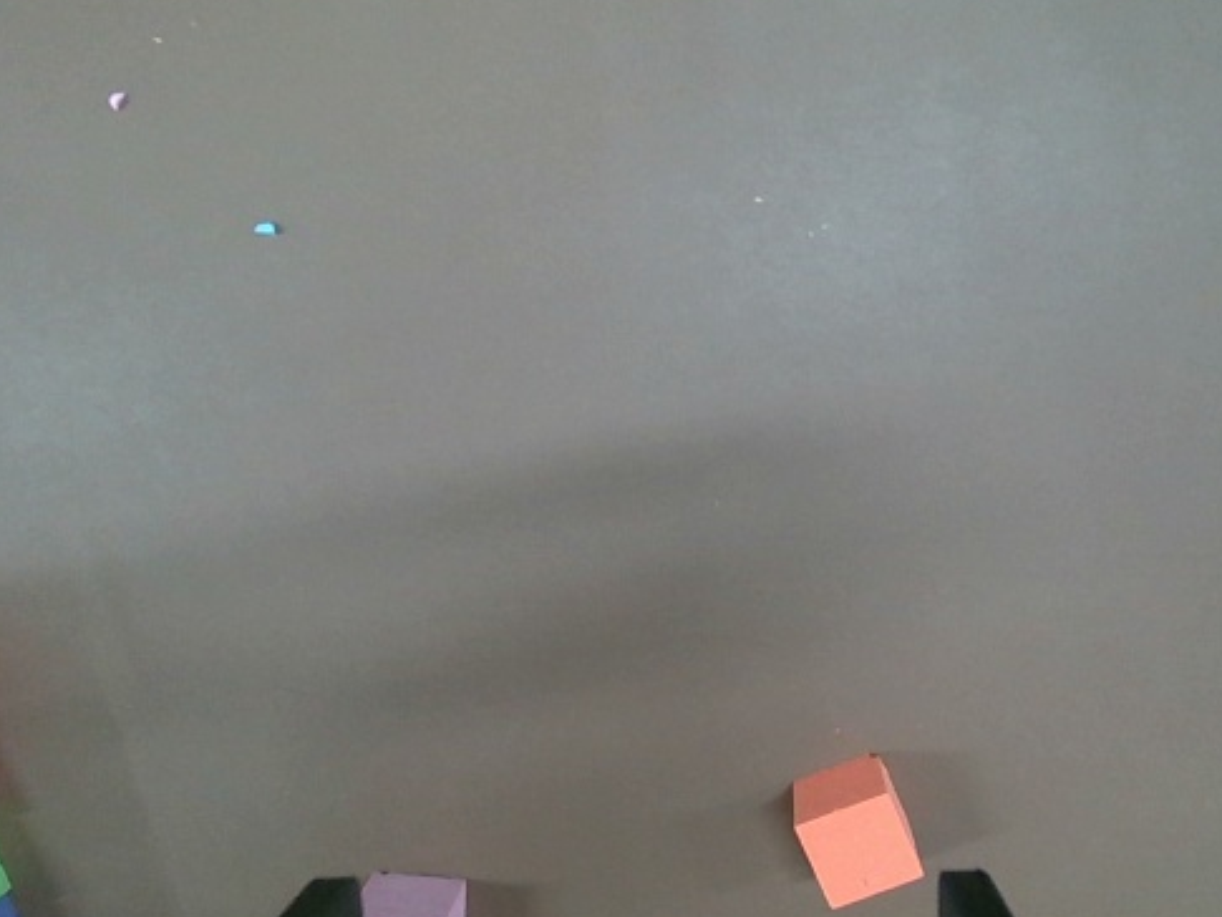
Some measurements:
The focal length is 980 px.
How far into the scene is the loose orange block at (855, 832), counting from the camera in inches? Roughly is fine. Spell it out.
twenty-three inches

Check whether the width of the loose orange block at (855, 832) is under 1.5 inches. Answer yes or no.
no

